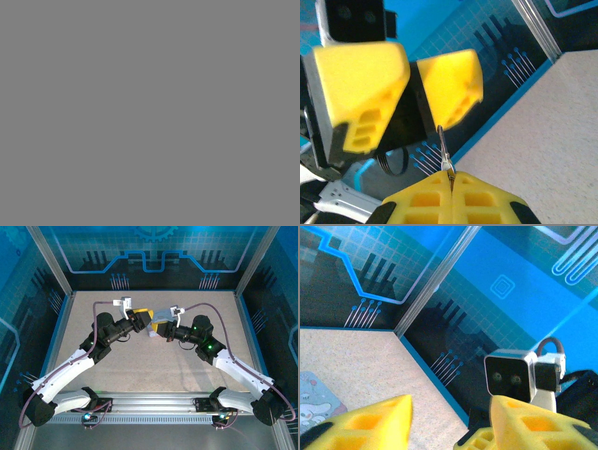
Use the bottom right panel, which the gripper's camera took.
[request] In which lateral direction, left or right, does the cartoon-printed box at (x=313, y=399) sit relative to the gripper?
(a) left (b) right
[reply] (a) left
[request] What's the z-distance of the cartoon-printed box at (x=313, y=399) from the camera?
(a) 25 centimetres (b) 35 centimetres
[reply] (b) 35 centimetres
